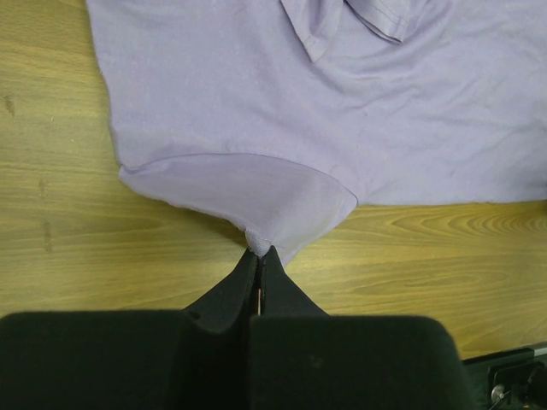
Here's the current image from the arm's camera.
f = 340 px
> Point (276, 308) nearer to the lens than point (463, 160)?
yes
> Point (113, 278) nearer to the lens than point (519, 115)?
yes
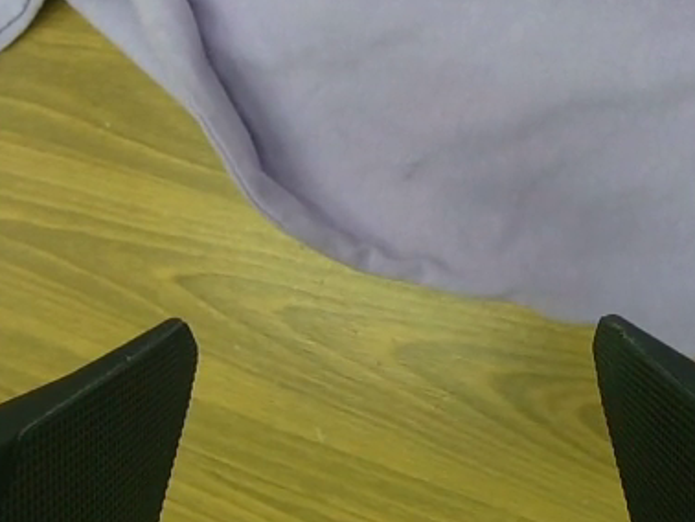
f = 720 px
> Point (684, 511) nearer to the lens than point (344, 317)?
yes
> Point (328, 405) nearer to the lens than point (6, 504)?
no
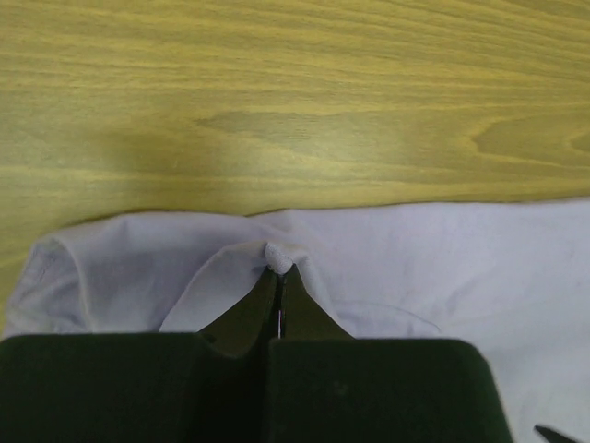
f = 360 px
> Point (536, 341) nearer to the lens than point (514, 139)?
no
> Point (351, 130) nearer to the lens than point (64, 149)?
no
